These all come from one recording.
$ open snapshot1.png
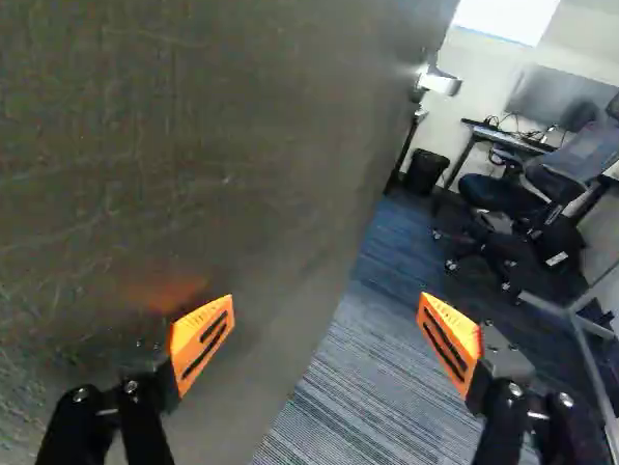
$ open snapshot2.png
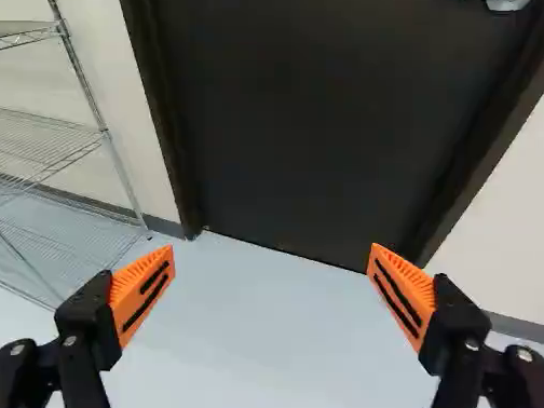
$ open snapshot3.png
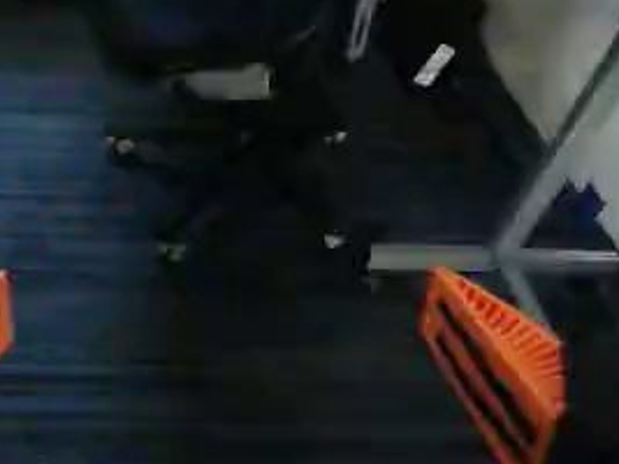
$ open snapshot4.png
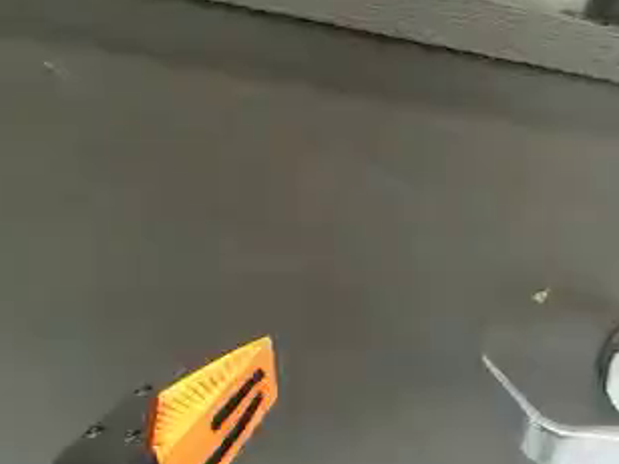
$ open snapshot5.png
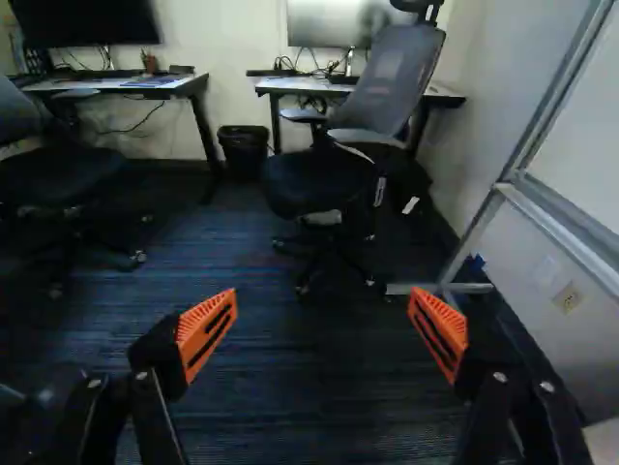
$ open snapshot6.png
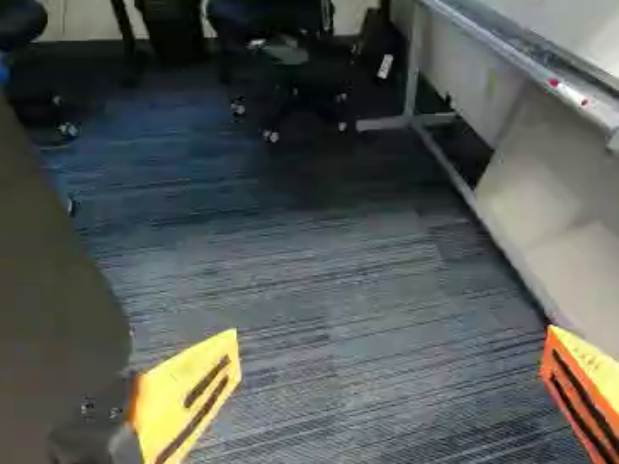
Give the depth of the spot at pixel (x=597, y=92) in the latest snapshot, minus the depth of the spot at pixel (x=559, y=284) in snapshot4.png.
56.4 cm
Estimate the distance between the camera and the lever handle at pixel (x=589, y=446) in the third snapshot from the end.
18.3 cm
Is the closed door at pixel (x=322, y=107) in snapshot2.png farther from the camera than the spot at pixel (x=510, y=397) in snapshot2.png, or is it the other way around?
the closed door at pixel (x=322, y=107) in snapshot2.png
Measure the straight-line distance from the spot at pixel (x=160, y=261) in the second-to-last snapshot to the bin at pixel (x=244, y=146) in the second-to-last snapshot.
99.7 cm
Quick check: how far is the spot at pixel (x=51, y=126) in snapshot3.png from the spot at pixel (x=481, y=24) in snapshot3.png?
137.3 cm
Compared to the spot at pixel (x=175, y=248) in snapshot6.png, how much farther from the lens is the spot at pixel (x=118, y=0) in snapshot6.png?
115.3 cm
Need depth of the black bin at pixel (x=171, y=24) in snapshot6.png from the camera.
268.8 cm
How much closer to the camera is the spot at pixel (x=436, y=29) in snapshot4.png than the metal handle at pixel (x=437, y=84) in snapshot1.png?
21.3 cm
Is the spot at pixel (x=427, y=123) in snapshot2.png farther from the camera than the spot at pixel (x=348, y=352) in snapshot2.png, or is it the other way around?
the spot at pixel (x=348, y=352) in snapshot2.png
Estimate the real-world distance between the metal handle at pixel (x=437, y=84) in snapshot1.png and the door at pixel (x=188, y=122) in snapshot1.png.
42.3 cm
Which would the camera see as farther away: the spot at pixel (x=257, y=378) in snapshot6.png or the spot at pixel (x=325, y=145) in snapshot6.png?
the spot at pixel (x=325, y=145) in snapshot6.png
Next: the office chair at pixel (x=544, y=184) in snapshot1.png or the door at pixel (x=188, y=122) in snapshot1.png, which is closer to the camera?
the door
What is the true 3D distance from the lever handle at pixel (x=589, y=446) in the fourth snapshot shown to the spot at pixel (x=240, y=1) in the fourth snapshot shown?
22.9 cm
